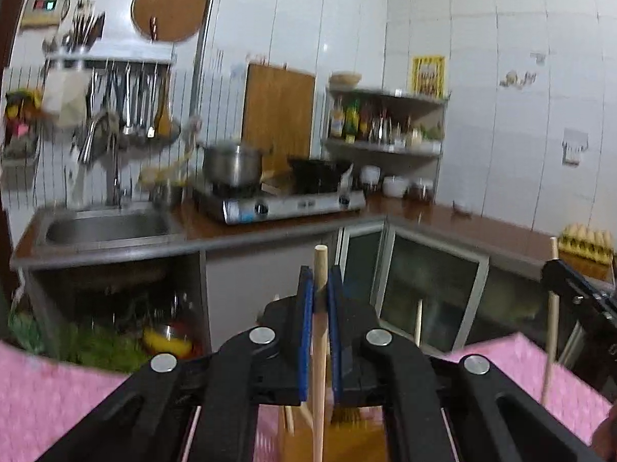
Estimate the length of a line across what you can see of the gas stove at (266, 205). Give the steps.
Physical size ~ 65.4 cm
Opposite edges: (195, 202), (348, 210)
Apparent size = sqrt((348 - 195)**2 + (210 - 202)**2) = 153 px
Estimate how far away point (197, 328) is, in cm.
105.2
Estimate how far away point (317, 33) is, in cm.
169.8
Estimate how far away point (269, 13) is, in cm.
146.9
